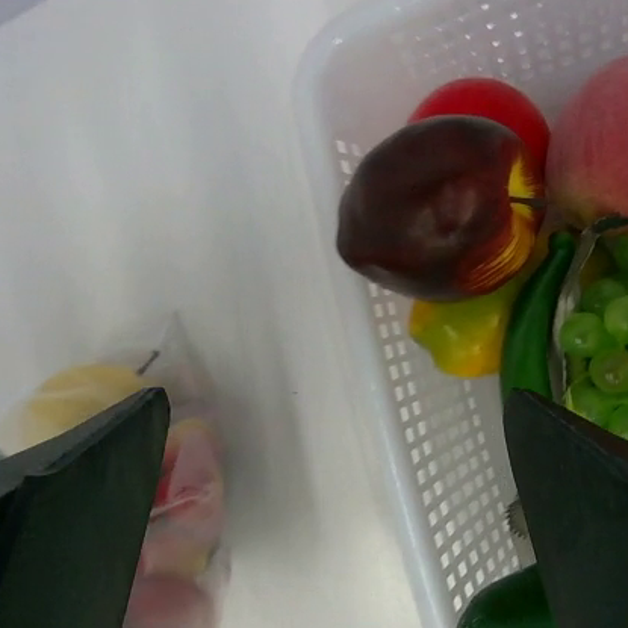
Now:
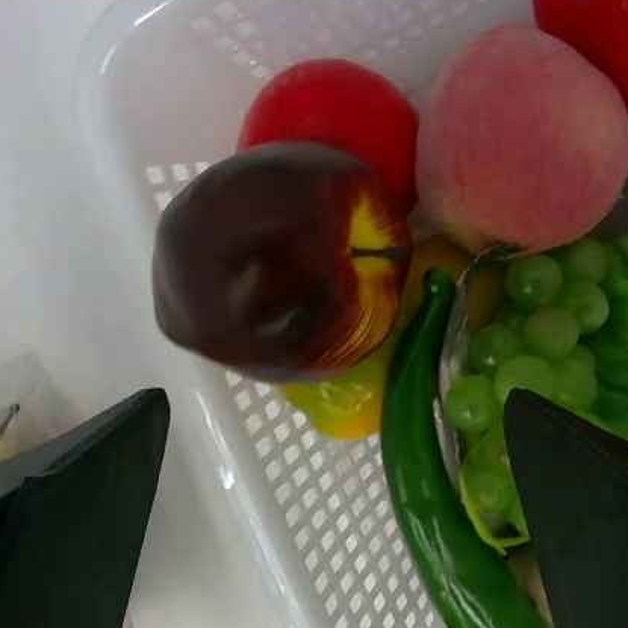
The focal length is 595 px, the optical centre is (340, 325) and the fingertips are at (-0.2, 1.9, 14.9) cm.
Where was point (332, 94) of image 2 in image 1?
[485, 99]
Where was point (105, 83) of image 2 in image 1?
[319, 75]
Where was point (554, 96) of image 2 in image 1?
out of view
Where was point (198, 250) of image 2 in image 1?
[393, 181]
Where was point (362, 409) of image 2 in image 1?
[477, 351]
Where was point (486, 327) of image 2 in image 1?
[596, 282]
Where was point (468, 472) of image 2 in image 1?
[574, 393]
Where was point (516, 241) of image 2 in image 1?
out of view
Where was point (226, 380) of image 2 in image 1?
[374, 311]
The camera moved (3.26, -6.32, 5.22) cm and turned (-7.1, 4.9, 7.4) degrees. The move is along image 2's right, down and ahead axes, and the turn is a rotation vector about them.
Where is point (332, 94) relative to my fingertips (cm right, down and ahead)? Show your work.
Match in image 1: (485, 99)
Lens distortion: small
With the camera's turn undone = (485, 99) rotated by (7.1, -4.9, -7.4) degrees = (403, 0)
Parallax in y = 0 - 94 = -94 px
Pixels from centre = 0 - 325 = -325 px
Depth = (focal length * move down - pixels from centre * move ahead) / parallax = (595 * (-6.32) - (-325) * 5.22) / (-94) = (-3760.4 - (-1696.5)) / (-94) = -2063.9 / (-94) = 22.0 cm
Right of the camera = (x - centre x) * depth / focal length = (332 - 340) * 22.0 / 595 = -0.3 cm
Down from the camera = (y - centre y) * depth / focal length = (94 - 325) * 22.0 / 595 = -8.5 cm
From the fingertips = (right, down, depth) - fingertips = (-0.3, -8.5, 22.0) - (-0.2, 1.9, 14.9) = (-0.1, -10.4, 7.1) cm
Between the fingers? no
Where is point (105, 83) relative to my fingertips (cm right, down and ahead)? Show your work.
Match in image 1: (319, 75)
Lens distortion: small
With the camera's turn undone = (319, 75) rotated by (7.1, -4.9, -7.4) degrees = (225, -11)
Parallax in x = 225 - 105 = 120 px
Pixels from centre = 225 - 340 = -115 px
Depth = (focal length * move right - pixels from centre * move ahead) / parallax = (595 * 3.26 - (-115) * 5.22) / 120 = (1939.7 - (-600.3)) / 120 = 2540 / 120 = 21.2 cm
Right of the camera = (x - centre x) * depth / focal length = (105 - 340) * 21.2 / 595 = -8.4 cm
Down from the camera = (y - centre y) * depth / focal length = (83 - 325) * 21.2 / 595 = -8.6 cm
From the fingertips = (right, down, depth) - fingertips = (-8.4, -8.6, 21.2) - (-0.2, 1.9, 14.9) = (-8.2, -10.5, 6.3) cm
Between the fingers? no
